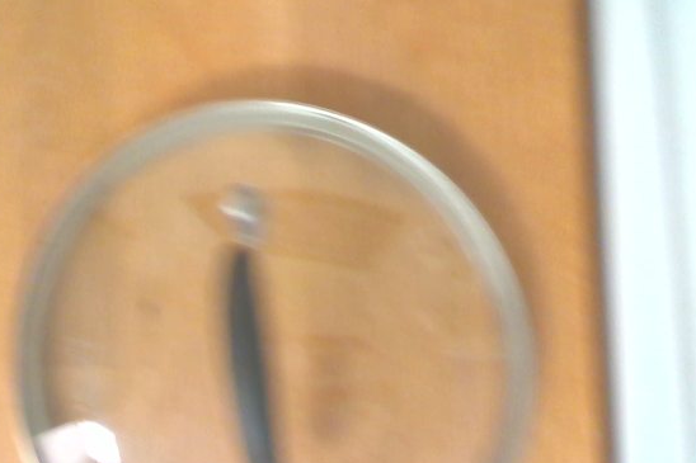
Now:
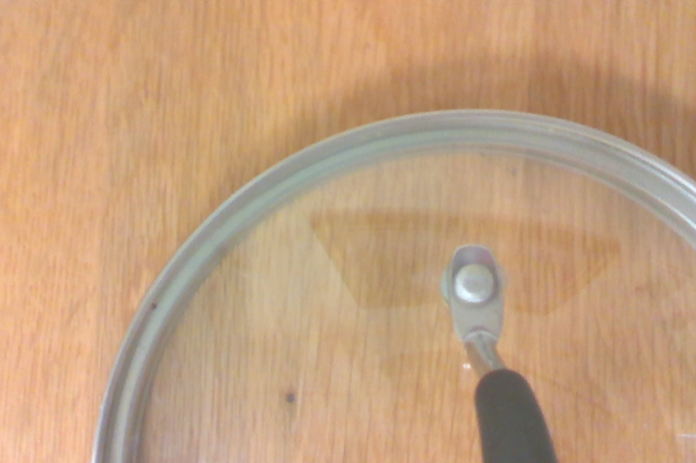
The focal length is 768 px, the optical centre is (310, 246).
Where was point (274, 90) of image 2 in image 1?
[125, 98]
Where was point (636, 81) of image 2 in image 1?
[363, 79]
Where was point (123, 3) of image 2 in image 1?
[21, 48]
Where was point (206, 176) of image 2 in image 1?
[82, 158]
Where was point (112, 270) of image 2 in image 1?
[21, 225]
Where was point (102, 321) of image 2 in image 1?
[16, 260]
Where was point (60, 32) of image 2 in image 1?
out of view
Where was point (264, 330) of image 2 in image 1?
[126, 258]
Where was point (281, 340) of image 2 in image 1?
[138, 264]
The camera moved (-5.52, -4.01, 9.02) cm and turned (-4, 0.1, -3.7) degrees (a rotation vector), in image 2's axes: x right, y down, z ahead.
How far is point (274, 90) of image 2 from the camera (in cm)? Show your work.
Same point in image 1: (125, 98)
Lens distortion: small
Without the rotation = (125, 98) rotated by (4, -0.1, 3.7) degrees = (132, 30)
Parallax in x = 132 - 274 = -142 px
Pixels from centre = 132 - 310 = -178 px
Depth = (focal length * move right - pixels from centre * move ahead) / parallax = (768 * (-5.52) - (-178) * 9.02) / (-142) = (-4239.36 - (-1605.56)) / (-142) = -2633.8 / (-142) = 18.5 cm
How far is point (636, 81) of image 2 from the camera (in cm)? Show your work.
Same point in image 1: (363, 79)
Lens distortion: small
Without the rotation = (363, 79) rotated by (4, -0.1, 3.7) degrees = (375, 26)
Parallax in x = 375 - 636 = -261 px
Pixels from centre = 375 - 310 = 65 px
Depth = (focal length * move right - pixels from centre * move ahead) / parallax = (768 * (-5.52) - 65 * 9.02) / (-261) = (-4239.36 - 586.3) / (-261) = -4825.66 / (-261) = 18.5 cm
